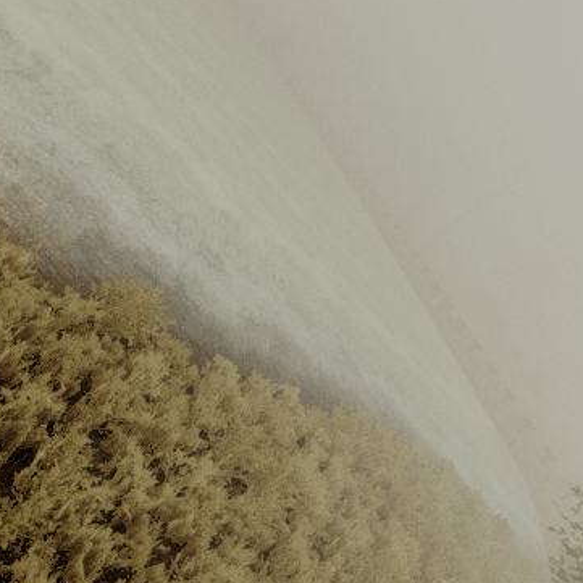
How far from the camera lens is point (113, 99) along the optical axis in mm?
12571

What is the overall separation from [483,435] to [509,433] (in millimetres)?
4222

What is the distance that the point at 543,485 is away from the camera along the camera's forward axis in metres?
23.9

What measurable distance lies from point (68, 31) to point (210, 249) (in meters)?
7.21

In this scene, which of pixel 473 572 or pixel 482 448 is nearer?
pixel 473 572

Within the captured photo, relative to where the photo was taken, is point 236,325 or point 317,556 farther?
point 236,325

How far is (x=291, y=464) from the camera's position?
6671mm

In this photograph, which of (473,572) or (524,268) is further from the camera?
(524,268)

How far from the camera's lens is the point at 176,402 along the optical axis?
614 centimetres

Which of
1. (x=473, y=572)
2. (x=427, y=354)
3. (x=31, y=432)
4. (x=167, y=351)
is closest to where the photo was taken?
(x=31, y=432)

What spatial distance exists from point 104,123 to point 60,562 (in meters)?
8.91

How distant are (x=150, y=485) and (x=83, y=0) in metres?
16.5

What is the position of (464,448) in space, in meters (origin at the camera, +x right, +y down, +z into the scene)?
(6.14, 5.45, 18.16)

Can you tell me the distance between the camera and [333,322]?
15.0m

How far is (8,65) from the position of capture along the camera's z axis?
925 centimetres

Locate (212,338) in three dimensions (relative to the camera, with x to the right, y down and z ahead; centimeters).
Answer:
(-124, 72, 869)

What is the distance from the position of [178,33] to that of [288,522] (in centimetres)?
2591

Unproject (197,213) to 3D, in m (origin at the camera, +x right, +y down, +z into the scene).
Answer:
(-2.08, -1.81, 11.95)

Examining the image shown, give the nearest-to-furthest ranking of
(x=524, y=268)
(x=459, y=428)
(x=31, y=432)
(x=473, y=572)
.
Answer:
(x=31, y=432) < (x=473, y=572) < (x=459, y=428) < (x=524, y=268)

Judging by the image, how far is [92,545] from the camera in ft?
15.3
